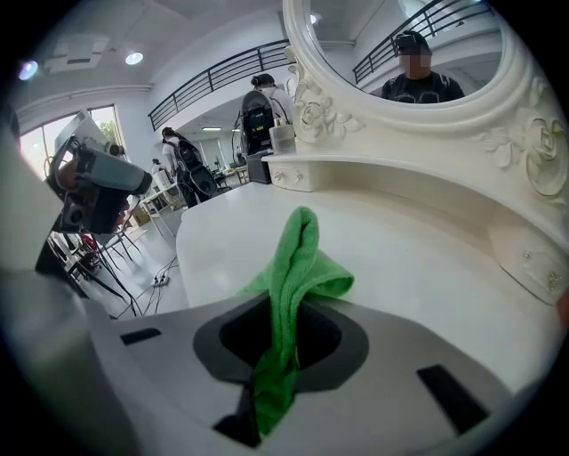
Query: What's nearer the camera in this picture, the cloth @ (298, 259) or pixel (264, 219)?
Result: the cloth @ (298, 259)
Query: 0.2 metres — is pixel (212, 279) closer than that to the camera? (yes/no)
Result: yes
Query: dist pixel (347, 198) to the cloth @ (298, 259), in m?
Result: roughly 0.223 metres
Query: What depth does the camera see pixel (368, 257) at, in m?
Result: roughly 0.135 metres
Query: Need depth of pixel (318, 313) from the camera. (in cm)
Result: roughly 6.9 centimetres
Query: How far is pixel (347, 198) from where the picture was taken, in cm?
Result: roughly 26.4 centimetres
